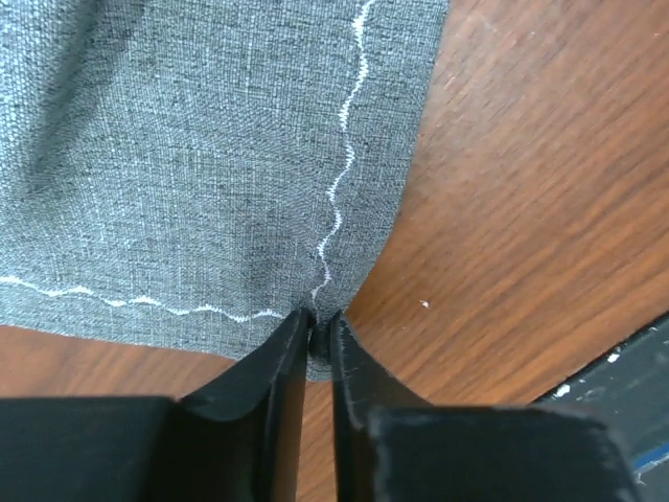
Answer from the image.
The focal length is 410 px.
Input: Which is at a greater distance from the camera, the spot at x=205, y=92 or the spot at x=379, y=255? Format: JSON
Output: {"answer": "spot at x=379, y=255"}
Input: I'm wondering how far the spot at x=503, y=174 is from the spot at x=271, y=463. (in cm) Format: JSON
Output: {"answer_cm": 10.7}
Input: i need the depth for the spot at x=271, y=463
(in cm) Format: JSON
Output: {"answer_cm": 7.0}
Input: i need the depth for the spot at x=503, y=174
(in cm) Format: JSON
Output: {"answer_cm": 12.9}
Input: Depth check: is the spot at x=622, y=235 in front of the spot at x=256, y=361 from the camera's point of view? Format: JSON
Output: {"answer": false}
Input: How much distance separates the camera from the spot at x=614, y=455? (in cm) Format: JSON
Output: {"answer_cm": 3.1}
